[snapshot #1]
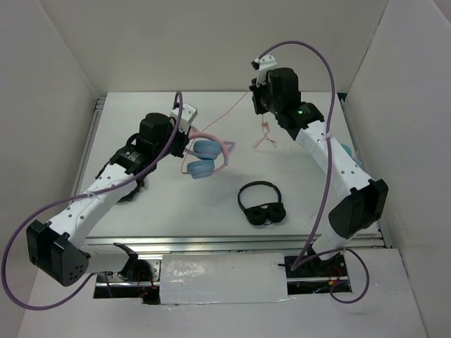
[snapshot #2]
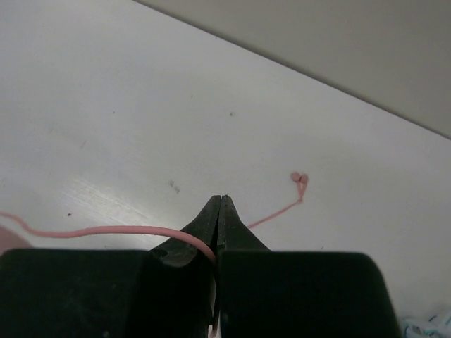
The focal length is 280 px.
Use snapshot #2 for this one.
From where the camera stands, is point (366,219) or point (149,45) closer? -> point (366,219)
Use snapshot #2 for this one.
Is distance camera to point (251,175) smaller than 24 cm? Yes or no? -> no
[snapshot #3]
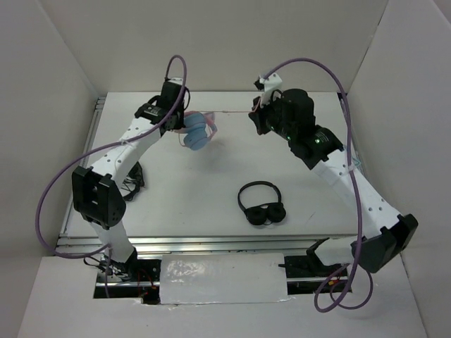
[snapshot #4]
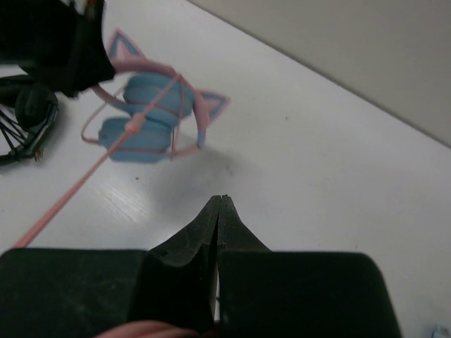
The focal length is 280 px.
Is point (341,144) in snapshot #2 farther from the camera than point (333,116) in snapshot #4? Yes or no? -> no
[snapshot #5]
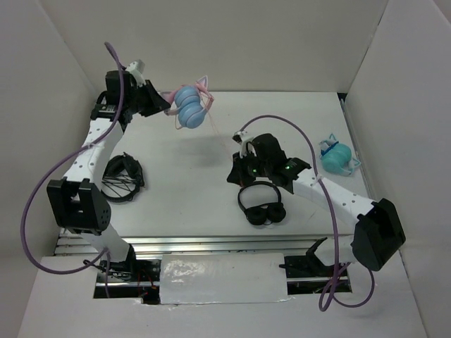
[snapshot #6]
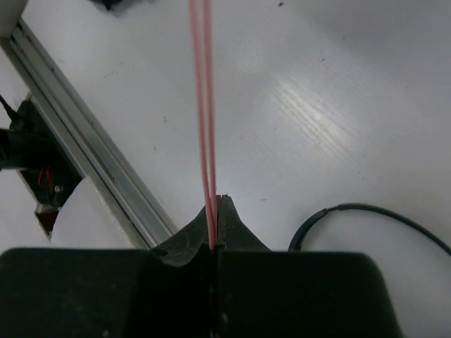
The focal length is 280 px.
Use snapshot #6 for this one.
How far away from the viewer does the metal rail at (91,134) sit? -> around 41.8 cm
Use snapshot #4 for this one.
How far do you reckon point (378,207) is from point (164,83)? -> around 43.2 cm
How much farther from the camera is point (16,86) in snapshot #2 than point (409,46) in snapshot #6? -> 25.3 cm
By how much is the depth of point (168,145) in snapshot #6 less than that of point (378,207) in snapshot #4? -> 15.5 cm
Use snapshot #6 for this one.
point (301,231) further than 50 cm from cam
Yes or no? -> no
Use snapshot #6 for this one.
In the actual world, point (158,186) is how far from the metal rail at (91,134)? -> around 15.1 cm
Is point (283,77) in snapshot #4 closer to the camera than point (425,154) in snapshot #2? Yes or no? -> no
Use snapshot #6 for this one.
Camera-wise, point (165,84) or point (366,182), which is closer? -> point (366,182)
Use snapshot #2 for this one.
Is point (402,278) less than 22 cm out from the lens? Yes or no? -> no
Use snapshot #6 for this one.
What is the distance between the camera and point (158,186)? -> around 36.0 cm
